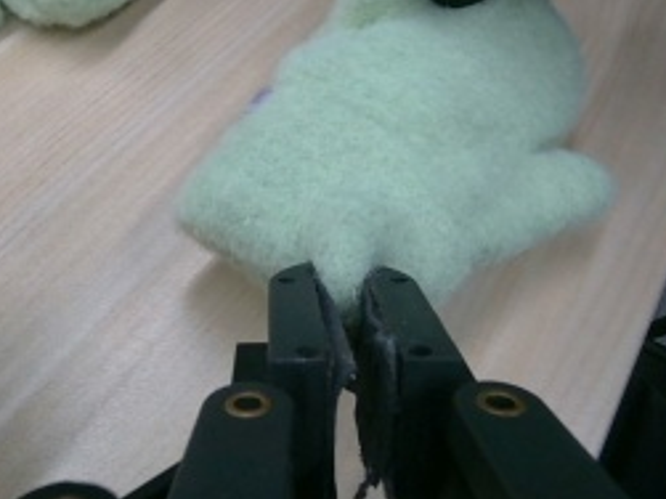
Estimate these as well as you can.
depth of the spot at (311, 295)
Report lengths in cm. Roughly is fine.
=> 9 centimeters
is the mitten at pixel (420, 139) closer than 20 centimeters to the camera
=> yes
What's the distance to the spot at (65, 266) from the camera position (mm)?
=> 134 millimeters
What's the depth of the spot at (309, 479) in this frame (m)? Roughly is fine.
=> 0.07 meters
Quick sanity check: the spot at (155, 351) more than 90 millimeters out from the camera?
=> yes
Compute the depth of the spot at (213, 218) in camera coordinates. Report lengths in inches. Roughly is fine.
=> 4 inches
